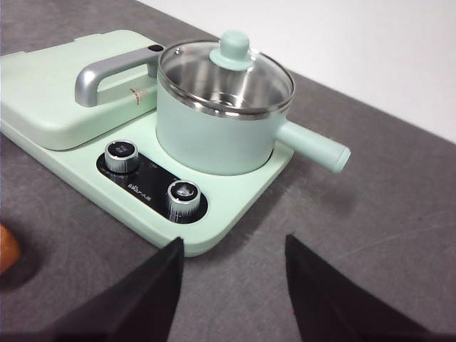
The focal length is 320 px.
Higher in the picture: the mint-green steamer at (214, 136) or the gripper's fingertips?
the mint-green steamer at (214, 136)

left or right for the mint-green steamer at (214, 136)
left

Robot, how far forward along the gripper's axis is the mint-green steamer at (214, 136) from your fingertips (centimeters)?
~21.9 cm

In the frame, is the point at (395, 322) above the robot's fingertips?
no

